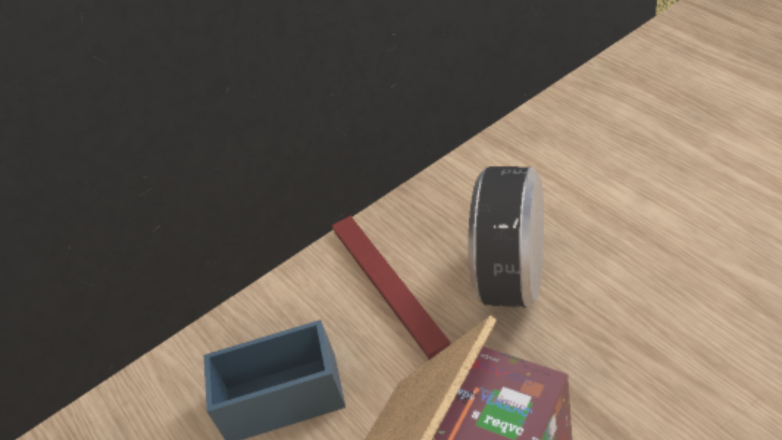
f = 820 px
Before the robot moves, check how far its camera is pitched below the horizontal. Roughly 44°
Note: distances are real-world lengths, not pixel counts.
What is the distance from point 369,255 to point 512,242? Roughly 13.2 centimeters
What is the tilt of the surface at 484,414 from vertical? Roughly 90°
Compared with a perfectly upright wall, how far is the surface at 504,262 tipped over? Roughly 26°
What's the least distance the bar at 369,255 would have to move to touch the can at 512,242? Roughly 3.0 centimeters
